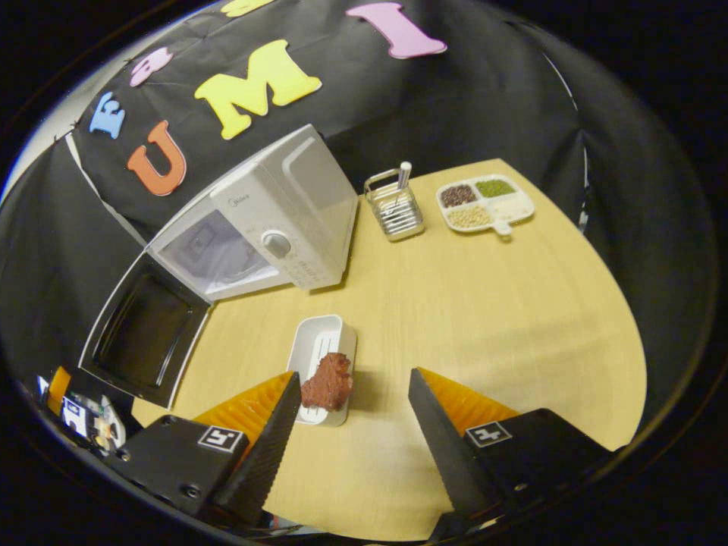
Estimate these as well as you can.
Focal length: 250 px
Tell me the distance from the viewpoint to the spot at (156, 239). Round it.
37 cm
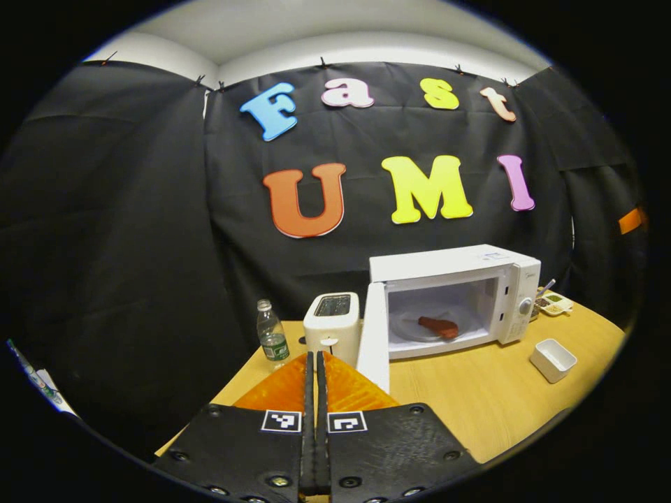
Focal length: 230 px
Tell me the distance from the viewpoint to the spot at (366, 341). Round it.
21 cm
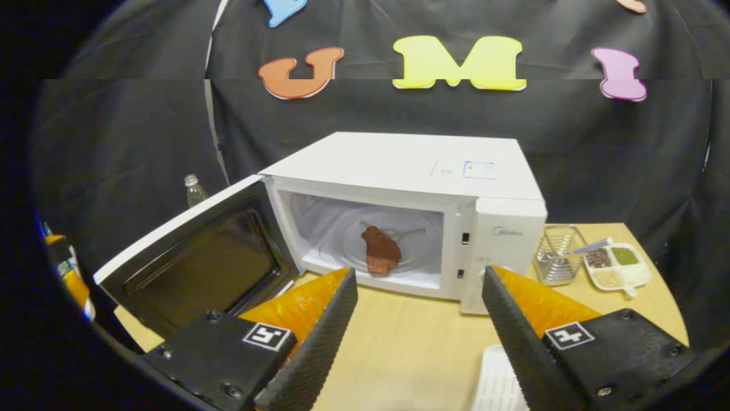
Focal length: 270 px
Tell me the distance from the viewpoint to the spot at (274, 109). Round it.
64 cm
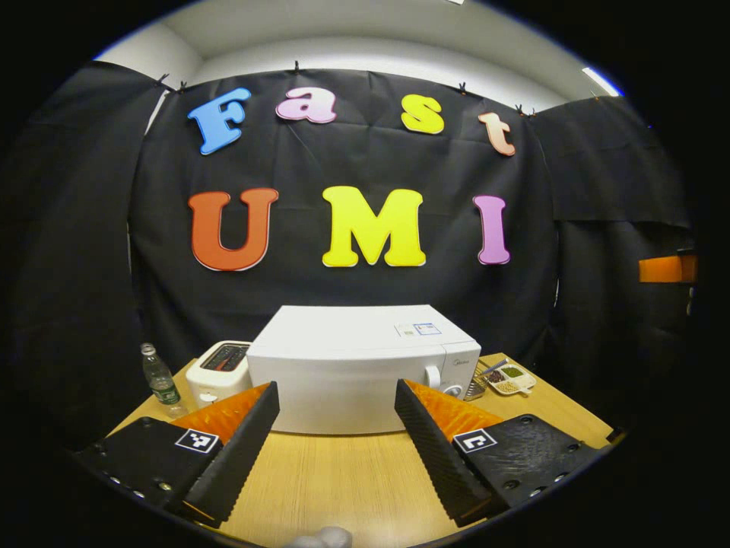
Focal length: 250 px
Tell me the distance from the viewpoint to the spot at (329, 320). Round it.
49 cm
